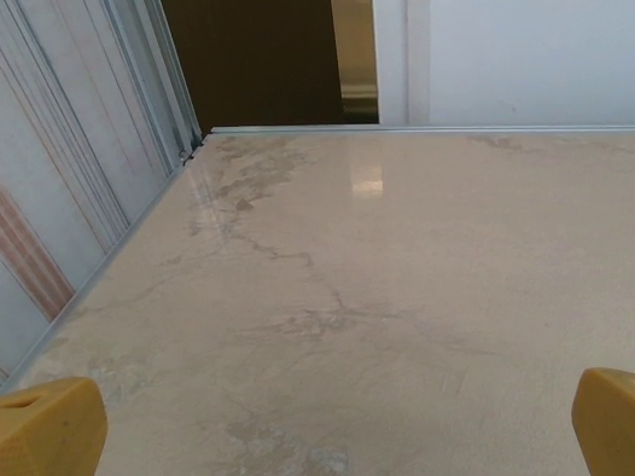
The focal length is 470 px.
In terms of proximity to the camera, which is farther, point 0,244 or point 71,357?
point 0,244

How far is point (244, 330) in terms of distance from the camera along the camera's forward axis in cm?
32.8

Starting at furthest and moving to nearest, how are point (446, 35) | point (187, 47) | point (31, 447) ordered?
point (187, 47) > point (446, 35) > point (31, 447)

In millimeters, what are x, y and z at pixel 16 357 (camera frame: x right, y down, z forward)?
(-249, 98, 399)

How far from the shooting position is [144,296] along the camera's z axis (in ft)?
1.206

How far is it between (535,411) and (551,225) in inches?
6.48

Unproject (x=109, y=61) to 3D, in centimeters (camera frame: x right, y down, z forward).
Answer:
(-21.5, -18.2, 48.6)

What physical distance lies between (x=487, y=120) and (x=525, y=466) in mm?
448

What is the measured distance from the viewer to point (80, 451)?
90mm

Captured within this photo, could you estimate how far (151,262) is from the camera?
0.397 m

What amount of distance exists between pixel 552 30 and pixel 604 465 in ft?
1.750

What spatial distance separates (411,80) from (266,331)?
15.07 inches

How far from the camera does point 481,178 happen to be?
1.392ft

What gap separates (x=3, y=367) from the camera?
387 millimetres

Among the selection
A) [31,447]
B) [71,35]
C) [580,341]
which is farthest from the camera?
[71,35]

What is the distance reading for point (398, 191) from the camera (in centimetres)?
42.7

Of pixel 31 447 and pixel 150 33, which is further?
pixel 150 33

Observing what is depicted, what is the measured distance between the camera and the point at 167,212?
1.478 feet

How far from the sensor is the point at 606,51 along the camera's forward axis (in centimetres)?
49.6

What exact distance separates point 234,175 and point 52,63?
188 mm

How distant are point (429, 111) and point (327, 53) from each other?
14.6 centimetres

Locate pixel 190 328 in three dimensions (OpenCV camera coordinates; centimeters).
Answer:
(-8.9, 6.3, 33.7)
